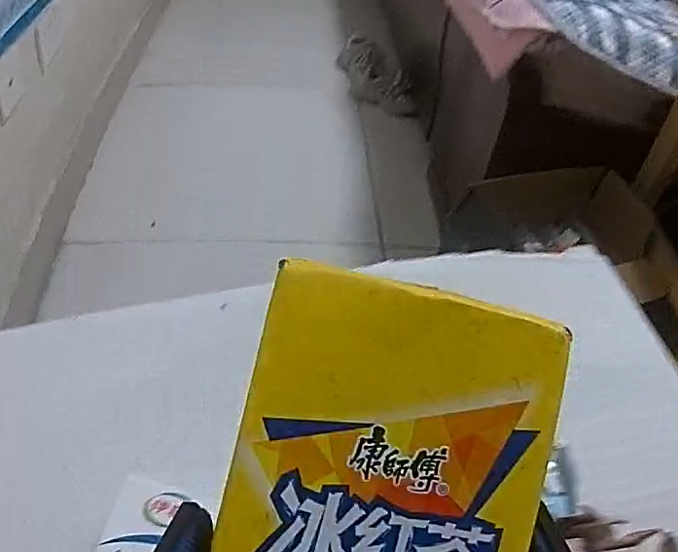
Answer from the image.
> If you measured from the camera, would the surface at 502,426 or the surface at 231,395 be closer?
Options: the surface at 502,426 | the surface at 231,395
the surface at 502,426
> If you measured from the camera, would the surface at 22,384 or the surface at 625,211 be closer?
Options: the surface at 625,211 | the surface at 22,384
the surface at 22,384
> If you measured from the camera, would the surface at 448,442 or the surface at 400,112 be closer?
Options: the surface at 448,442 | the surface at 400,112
the surface at 448,442
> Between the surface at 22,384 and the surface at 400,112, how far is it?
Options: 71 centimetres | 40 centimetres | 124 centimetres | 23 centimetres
124 centimetres
